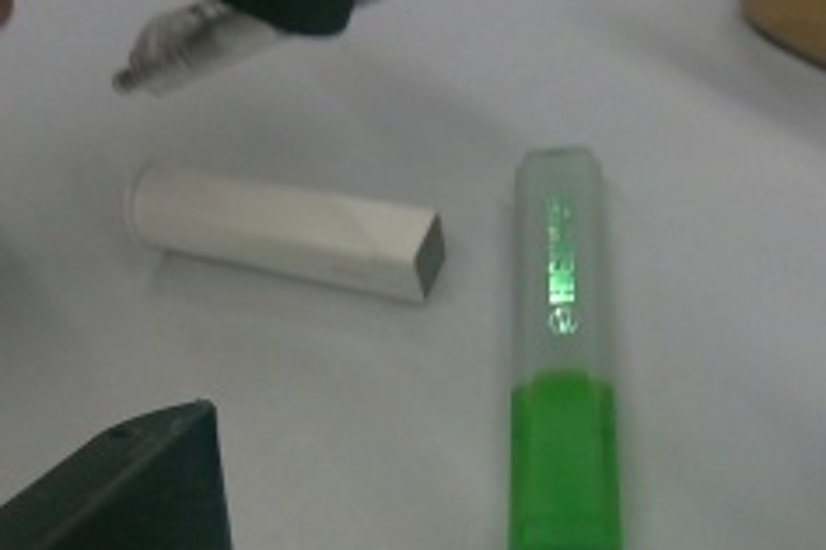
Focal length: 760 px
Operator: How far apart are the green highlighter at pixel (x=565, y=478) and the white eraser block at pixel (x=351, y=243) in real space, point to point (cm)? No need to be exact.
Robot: approx 9 centimetres
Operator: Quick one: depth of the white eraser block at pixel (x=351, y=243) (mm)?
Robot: That's 198 millimetres.
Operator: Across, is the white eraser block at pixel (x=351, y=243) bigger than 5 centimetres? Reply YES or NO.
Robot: NO
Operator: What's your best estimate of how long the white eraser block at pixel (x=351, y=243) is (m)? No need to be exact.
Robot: 0.09 metres.
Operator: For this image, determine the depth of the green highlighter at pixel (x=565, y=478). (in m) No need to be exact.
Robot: Close to 0.16 metres.
